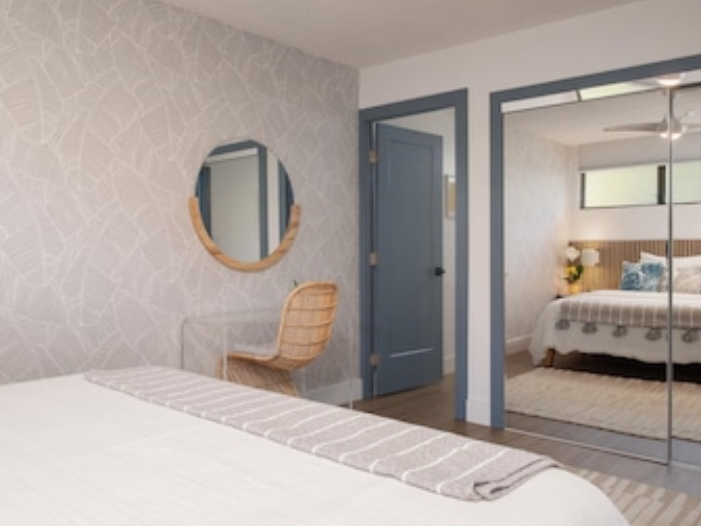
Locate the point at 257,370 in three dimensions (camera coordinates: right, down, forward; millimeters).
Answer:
(-570, 664, 3720)

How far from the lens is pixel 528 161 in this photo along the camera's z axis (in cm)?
399

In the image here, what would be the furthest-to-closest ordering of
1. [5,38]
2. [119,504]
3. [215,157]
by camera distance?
[215,157] > [5,38] > [119,504]

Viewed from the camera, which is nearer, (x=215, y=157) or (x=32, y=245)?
(x=32, y=245)

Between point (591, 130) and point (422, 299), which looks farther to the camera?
point (422, 299)

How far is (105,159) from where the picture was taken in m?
3.16

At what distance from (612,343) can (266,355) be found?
98.5 inches

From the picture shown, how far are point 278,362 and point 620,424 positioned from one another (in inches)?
87.3

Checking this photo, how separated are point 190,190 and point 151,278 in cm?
57

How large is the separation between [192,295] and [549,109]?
252 centimetres

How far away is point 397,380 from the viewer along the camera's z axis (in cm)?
479

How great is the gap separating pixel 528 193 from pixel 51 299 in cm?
295

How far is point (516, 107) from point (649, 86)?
0.80 metres

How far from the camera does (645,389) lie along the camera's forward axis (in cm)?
434

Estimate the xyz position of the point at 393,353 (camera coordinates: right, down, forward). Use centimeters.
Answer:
(34, 72, 474)

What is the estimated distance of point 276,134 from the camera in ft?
13.1

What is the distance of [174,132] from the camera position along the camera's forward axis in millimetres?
3443

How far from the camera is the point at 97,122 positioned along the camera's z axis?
312cm

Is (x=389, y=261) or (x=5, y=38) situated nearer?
(x=5, y=38)

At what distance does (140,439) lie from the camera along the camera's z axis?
163 cm

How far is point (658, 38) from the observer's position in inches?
127

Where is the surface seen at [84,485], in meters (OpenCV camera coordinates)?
(-0.57, 0.48, 1.31)

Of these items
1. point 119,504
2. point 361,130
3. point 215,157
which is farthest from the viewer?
point 361,130
